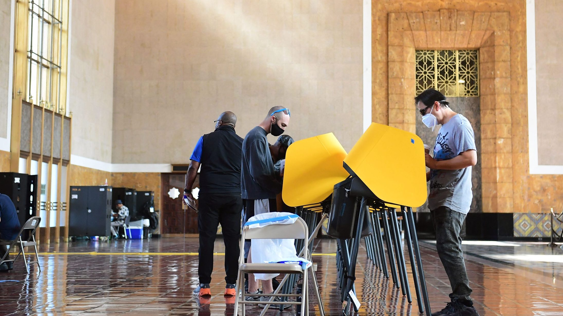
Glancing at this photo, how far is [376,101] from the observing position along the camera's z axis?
22238mm

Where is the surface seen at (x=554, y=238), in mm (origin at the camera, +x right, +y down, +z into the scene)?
(8695, 2581, 19692)

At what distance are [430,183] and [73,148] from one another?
17.0 metres

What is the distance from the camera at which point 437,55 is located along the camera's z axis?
2283cm

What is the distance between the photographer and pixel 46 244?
16.4 m

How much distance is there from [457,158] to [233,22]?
19.1m

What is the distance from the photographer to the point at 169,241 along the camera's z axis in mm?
19068

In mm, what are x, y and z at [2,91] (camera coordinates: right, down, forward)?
(-6838, -1636, 15420)

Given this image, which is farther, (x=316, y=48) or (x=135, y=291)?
(x=316, y=48)

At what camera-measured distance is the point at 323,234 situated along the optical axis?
68.9ft

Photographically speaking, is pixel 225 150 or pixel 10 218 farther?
pixel 10 218

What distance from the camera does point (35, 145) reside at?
17.1 meters

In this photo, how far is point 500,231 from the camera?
845 inches

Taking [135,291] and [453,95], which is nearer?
[135,291]

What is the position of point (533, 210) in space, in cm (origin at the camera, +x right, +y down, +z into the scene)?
(876, 183, 2149)

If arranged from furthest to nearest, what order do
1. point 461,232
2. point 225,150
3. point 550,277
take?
point 461,232, point 550,277, point 225,150

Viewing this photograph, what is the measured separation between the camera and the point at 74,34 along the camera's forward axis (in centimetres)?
1956

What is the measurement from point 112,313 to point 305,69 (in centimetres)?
1811

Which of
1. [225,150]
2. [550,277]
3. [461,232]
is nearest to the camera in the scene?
[225,150]

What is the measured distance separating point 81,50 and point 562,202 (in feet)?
55.6

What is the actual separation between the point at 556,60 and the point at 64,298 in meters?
20.4

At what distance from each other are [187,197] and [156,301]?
0.94 metres

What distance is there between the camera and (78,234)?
18.9 metres
